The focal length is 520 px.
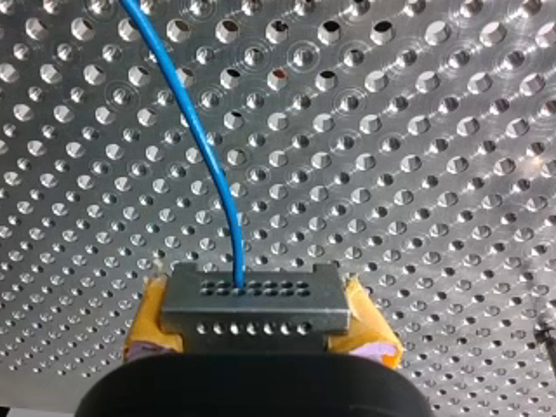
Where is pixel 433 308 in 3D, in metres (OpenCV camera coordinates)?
(0.090, 0.058, 0.309)

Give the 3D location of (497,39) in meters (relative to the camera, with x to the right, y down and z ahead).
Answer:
(0.082, -0.064, 0.205)

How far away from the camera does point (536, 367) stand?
0.336m

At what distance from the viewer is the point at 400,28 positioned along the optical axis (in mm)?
204

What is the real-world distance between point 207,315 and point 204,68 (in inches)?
5.12

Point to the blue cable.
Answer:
[198,138]

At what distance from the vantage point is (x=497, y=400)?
36.4 cm

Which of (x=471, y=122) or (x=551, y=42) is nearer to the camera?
(x=551, y=42)

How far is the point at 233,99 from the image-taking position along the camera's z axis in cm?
23.0

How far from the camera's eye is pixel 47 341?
1.234ft

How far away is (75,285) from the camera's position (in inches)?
12.85

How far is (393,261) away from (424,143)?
0.076m

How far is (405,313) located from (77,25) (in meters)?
0.232

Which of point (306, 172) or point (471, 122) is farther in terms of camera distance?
point (306, 172)

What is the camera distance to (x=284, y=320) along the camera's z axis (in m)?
0.126

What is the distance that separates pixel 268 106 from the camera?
23.1 centimetres

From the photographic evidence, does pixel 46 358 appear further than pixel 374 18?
Yes

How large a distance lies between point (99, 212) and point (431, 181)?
0.175 metres

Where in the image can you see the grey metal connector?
(254, 301)
